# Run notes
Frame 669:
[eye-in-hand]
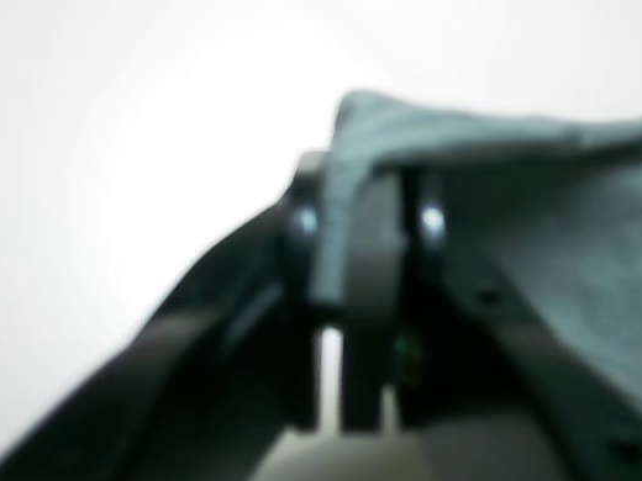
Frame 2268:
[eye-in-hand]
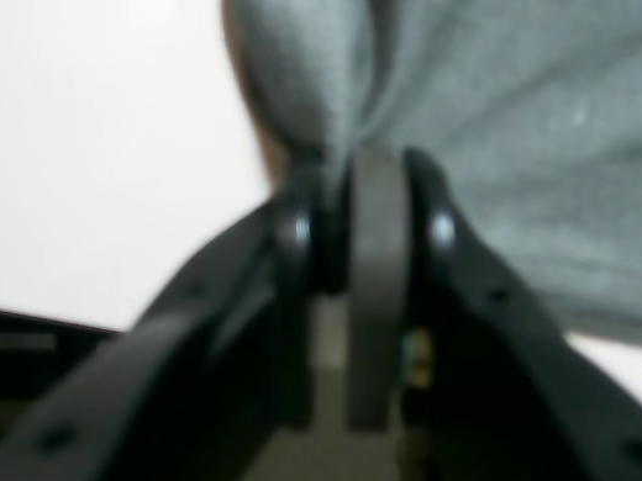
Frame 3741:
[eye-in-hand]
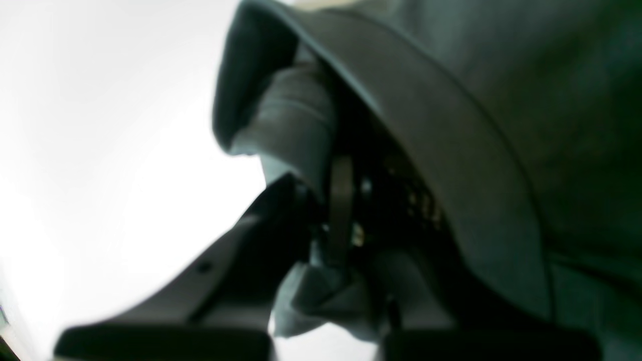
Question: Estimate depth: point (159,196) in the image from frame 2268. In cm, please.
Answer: 11.6 cm

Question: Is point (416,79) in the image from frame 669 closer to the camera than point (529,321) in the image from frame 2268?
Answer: nope

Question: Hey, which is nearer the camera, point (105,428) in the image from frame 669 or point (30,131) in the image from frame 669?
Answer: point (105,428) in the image from frame 669

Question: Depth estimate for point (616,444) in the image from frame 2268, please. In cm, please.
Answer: 6.1 cm

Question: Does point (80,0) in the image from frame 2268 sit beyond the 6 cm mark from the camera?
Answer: yep

